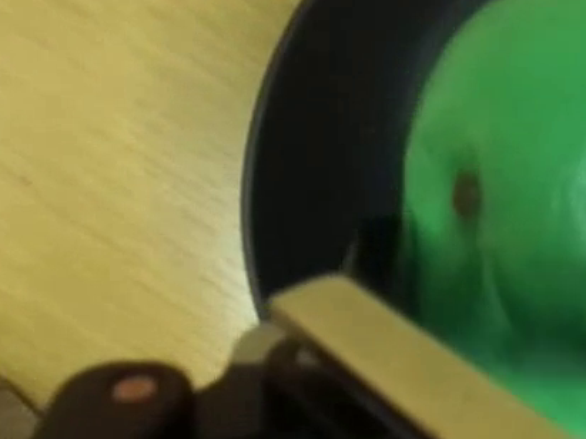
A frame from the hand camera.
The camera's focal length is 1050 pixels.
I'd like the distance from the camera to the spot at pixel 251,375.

Around 11.9 cm.

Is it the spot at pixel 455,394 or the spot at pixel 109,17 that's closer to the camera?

The spot at pixel 455,394.

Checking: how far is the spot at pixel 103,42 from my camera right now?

Around 26.2 cm.

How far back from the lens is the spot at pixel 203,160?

Around 27.5 cm.

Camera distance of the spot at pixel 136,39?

Around 26.1 cm.

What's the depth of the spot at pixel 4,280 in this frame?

Around 28.9 cm.

